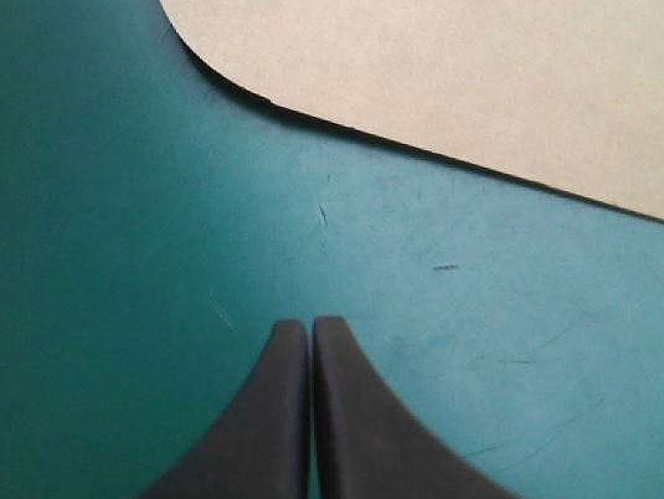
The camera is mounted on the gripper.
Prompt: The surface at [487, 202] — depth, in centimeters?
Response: 23.3 cm from the camera.

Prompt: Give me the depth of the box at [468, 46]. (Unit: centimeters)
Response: 25.2 cm or so.

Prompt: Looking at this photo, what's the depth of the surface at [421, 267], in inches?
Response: The camera is 9.0 in from the surface at [421, 267].

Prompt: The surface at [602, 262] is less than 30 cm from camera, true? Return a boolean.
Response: true

